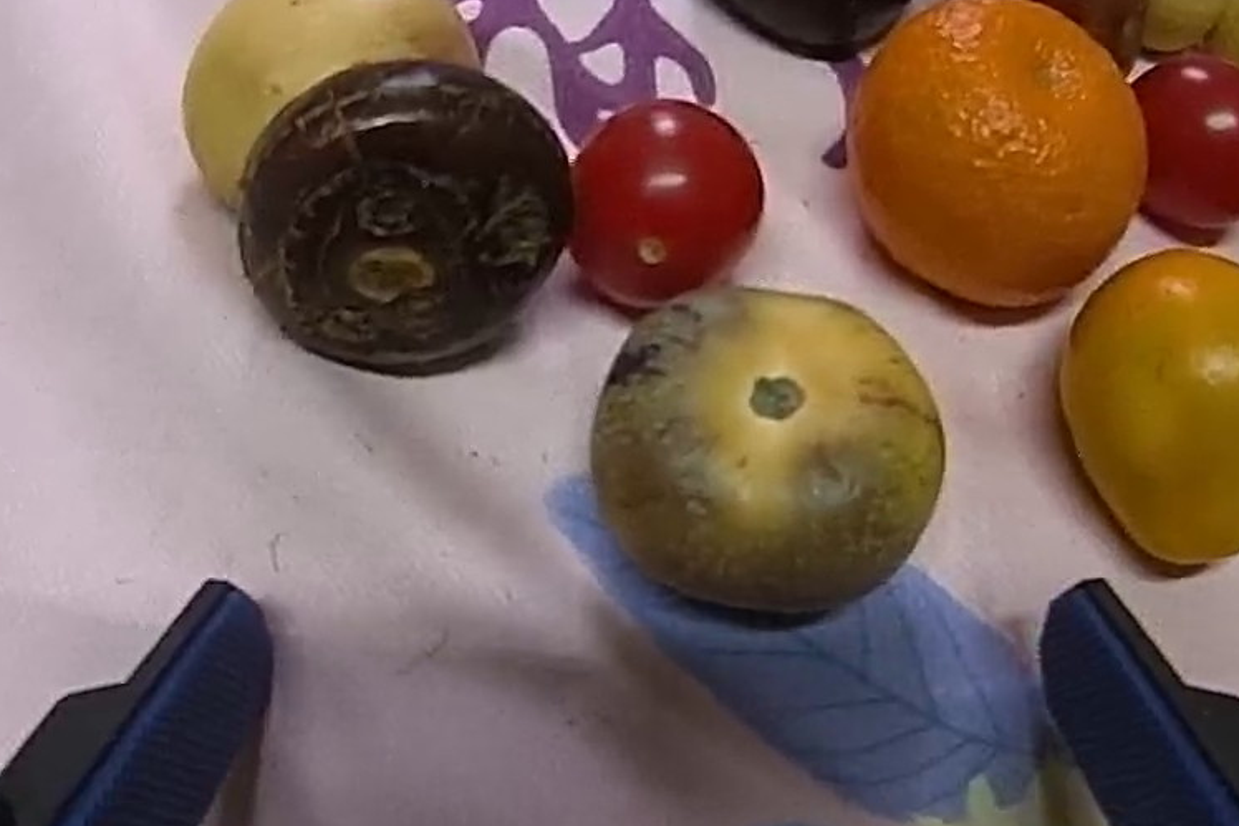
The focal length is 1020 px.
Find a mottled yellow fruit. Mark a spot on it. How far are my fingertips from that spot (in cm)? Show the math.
Where the fingertips would meet: pixel (648, 569), depth ≈ 13.1 cm
Mottled yellow fruit: pixel (769, 475), depth ≈ 10.6 cm
Forward = object depth - fingertip depth = 10.6 - 13.1 = -2.5 cm
Right of the fingertips ≈ 1.3 cm
Down from the fingertips ≈ -1.7 cm
Total distance = sqrt(forward^2 + right^2 + down^2) = sqrt((-2.5)^2 + 1.3^2 + (-1.7)^2) = 3.3 cm
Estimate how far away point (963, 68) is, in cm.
13.2
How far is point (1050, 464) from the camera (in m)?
0.14
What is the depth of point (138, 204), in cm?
14.7
